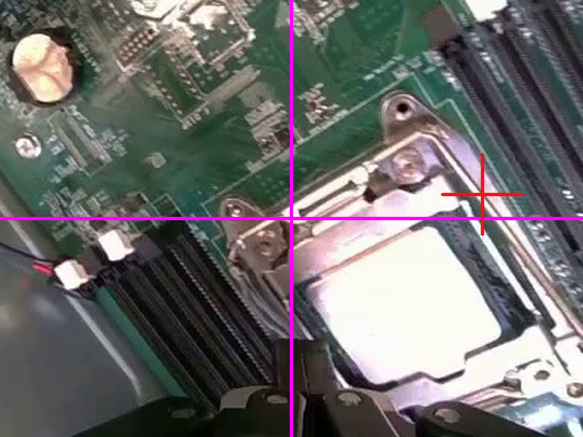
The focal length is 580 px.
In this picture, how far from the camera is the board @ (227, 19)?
about 152 mm
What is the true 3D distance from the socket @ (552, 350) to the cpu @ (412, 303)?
about 40 mm
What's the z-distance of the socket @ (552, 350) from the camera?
about 164 mm
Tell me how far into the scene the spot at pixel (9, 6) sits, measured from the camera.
about 164 mm
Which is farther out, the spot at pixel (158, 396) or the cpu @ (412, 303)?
the spot at pixel (158, 396)
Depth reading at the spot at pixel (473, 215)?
about 155 mm
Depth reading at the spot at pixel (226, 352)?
about 190 mm
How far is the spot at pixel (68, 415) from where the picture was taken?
about 170 mm
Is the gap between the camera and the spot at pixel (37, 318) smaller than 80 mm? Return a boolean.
false
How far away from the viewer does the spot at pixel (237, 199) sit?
about 170 mm
